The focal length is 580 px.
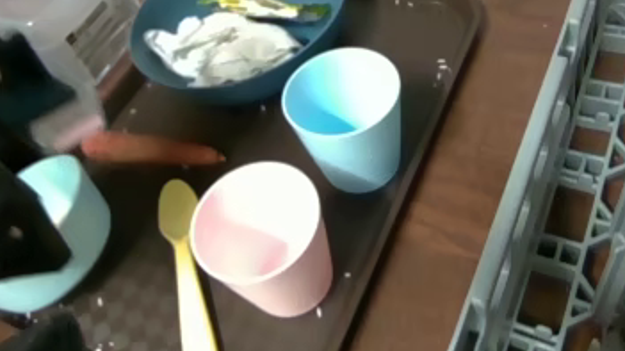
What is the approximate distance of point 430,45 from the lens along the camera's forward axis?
486 mm

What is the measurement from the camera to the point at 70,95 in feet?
1.039

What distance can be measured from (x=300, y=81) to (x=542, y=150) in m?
0.160

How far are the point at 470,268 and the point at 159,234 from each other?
22.9 centimetres

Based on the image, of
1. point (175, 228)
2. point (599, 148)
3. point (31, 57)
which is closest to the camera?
point (31, 57)

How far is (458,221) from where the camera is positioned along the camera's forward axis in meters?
0.391

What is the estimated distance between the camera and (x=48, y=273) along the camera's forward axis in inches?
13.82

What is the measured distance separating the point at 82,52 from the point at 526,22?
0.400m

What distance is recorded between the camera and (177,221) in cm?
43.5

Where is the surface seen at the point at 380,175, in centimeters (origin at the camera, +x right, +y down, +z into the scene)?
(4.7, 0.0, 40.0)

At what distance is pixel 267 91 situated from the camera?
46.6 cm

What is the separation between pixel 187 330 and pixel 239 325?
3.3 centimetres

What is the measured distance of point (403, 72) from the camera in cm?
47.6

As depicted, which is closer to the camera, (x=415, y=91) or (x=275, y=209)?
(x=275, y=209)

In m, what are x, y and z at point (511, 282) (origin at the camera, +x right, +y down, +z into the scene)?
(0.106, 0.057, 0.306)

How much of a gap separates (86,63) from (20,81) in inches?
9.36

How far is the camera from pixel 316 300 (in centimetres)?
37.0

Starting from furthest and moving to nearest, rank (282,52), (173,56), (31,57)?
1. (173,56)
2. (282,52)
3. (31,57)

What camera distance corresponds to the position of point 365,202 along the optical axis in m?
0.414

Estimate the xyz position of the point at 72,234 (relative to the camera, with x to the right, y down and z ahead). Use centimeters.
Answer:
(-16.4, 4.0, 40.3)

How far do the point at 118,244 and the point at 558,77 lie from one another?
33.1 cm

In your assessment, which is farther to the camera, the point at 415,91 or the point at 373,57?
the point at 415,91

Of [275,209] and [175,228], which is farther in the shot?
[175,228]
